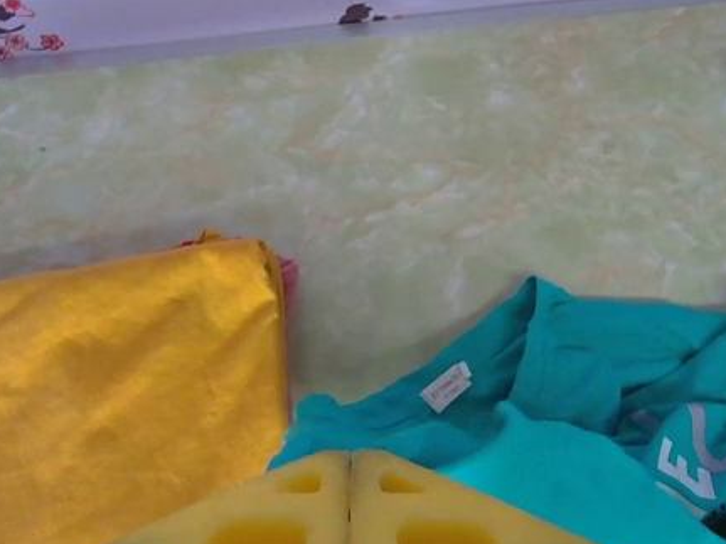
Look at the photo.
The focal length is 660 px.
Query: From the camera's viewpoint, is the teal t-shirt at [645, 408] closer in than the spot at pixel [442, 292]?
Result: yep
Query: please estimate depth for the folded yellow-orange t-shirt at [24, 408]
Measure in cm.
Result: 35.5cm
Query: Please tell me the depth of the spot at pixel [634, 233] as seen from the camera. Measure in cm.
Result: 47.7cm
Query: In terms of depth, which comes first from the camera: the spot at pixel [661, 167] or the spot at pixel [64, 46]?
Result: the spot at pixel [661, 167]
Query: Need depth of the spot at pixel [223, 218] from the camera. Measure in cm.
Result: 49.4cm
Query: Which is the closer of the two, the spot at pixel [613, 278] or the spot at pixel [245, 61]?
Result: the spot at pixel [613, 278]
